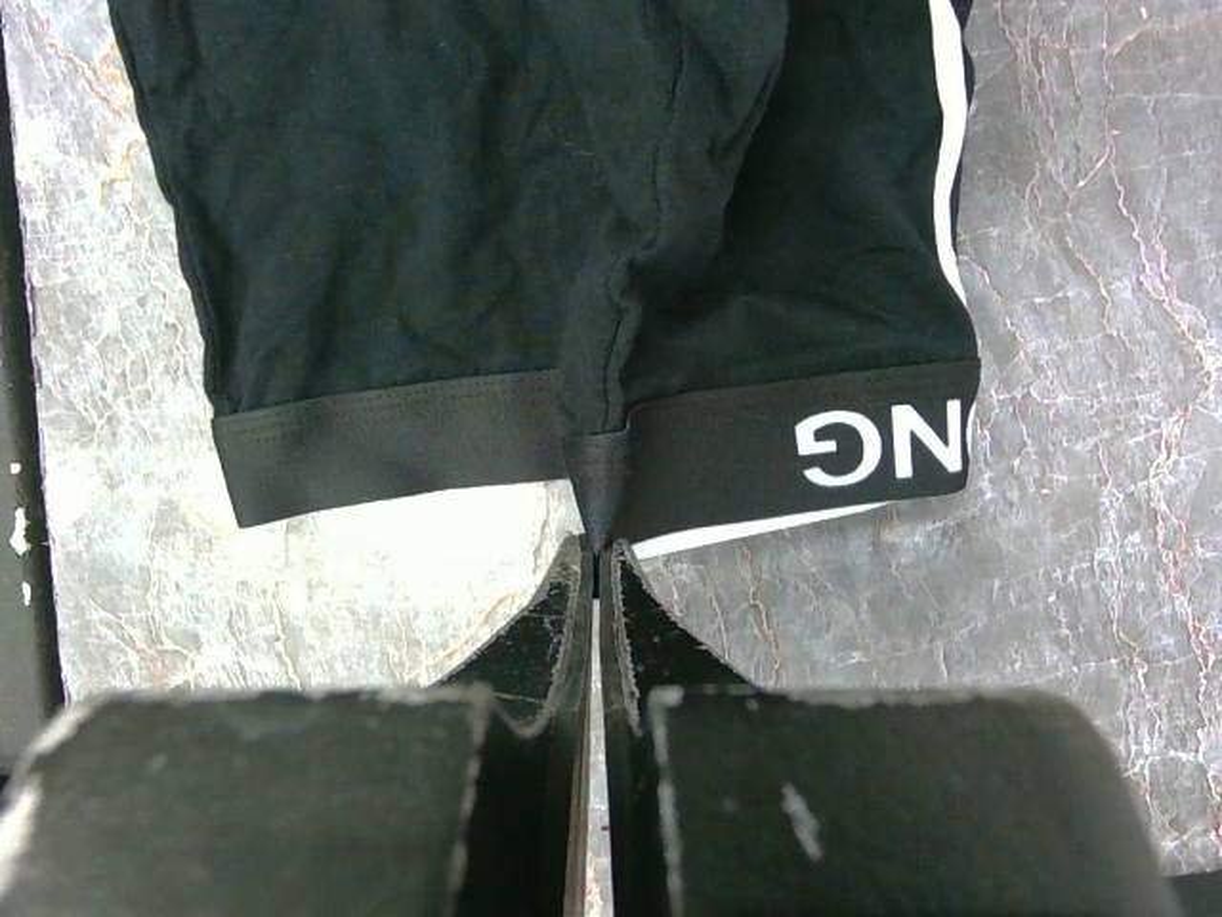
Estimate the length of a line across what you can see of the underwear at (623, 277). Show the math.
Physical size ≈ 19.4 cm
Opposite edges: (186, 277), (957, 277)
Apparent size = 957 - 186 = 771 px
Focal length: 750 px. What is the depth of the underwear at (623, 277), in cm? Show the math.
Depth = focal length · physical size / apparent size = 750 · 19.4 / 771 = 18.9 cm
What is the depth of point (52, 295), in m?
0.20
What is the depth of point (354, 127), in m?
0.19
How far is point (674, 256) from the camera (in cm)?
14.9
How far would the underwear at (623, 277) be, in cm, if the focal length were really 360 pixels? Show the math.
Depth = focal length · physical size / apparent size = 360 · 19.4 / 771 = 9.1 cm
